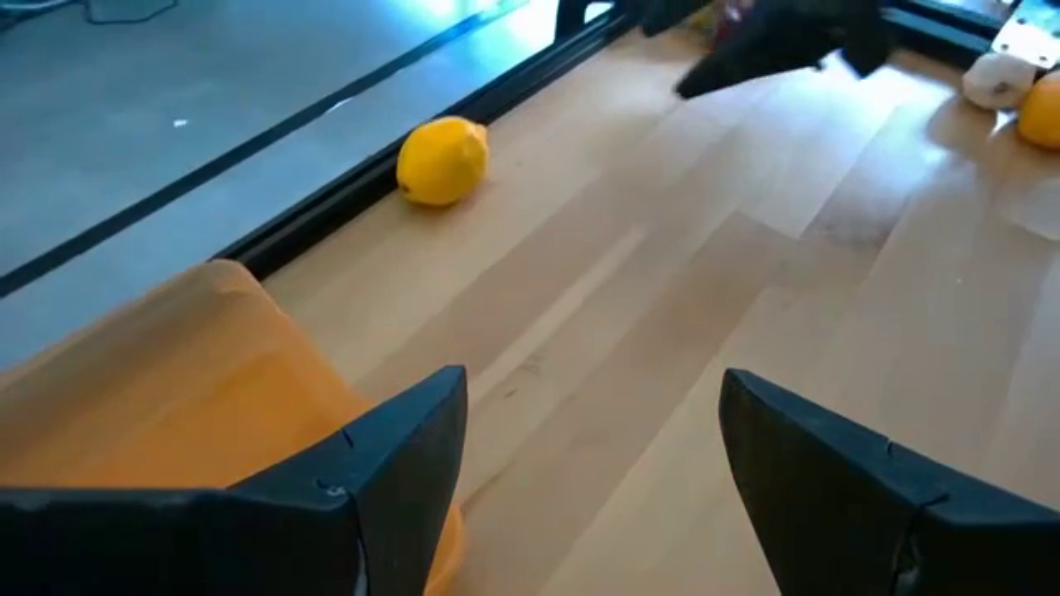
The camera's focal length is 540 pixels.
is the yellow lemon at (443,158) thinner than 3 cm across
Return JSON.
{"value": false}
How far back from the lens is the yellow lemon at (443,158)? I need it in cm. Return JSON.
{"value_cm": 34.6}
